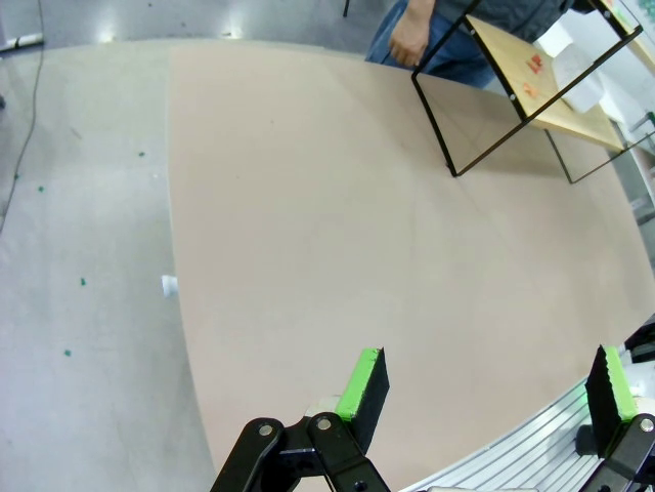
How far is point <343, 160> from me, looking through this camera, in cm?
about 51.4 centimetres
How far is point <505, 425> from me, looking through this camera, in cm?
about 47.4 centimetres
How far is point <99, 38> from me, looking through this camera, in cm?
about 115.0 centimetres
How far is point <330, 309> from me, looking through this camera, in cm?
about 43.7 centimetres
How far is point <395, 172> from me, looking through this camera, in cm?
about 54.7 centimetres
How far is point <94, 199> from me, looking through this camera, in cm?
about 99.7 centimetres
